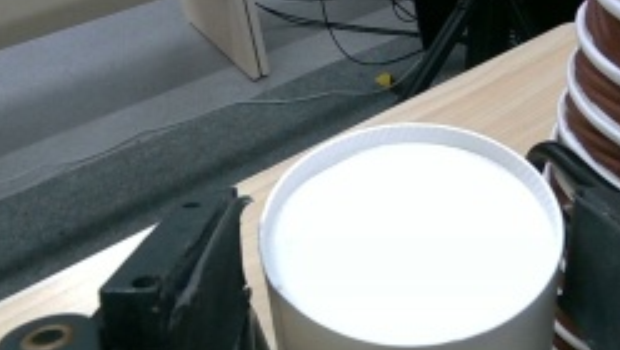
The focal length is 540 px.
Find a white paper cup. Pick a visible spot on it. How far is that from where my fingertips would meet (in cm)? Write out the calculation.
Where the fingertips would meet: at (408, 221), depth ≈ 11.4 cm
White paper cup: at (411, 238), depth ≈ 8.9 cm
Forward = object depth − fingertip depth = 8.9 − 11.4 = -2.5 cm
Right of the fingertips ≈ -0.2 cm
Down from the fingertips ≈ 0.1 cm
Total distance = √(forward² + right² + down²) = √((-2.5)² + (-0.2)² + 0.1²) = 2.5 cm
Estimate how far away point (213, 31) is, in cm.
170.8
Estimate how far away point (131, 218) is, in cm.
123.2
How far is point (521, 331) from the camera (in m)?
0.080
